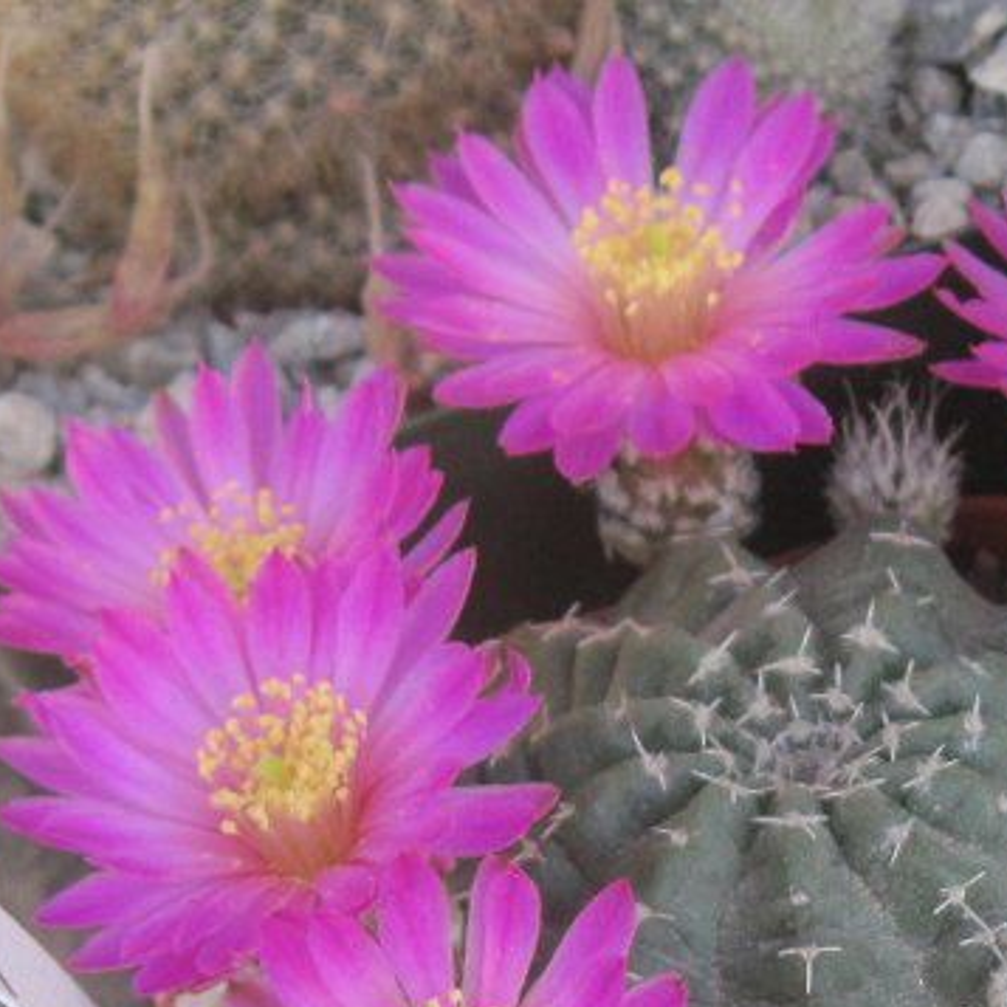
The depth of the flower center @ (286, 771) is 23 cm.
In the real scene, the flower center @ (286, 771) and the magenta flower @ (644, 272) are separated by 5 cm, point to point.
In this image, the depth of the magenta flower @ (644, 272) is roughly 26 cm.
In camera coordinates, the spiny cactus in background @ (878, 878) has a depth of 23 cm.
From the look of it, the point at (548, 266) is 27 cm from the camera.
